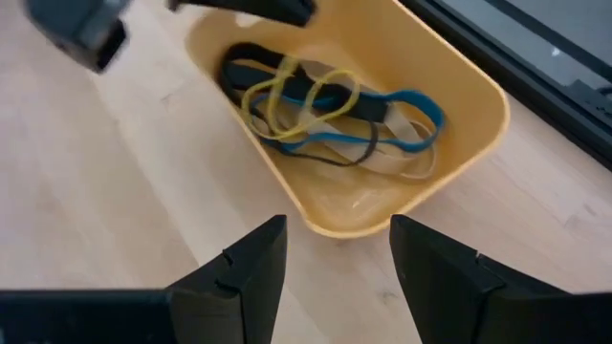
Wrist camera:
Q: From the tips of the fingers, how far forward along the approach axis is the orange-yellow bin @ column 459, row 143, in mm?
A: 116 millimeters forward.
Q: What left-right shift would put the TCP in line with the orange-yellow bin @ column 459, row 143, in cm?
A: Approximately 9.6 centimeters right.
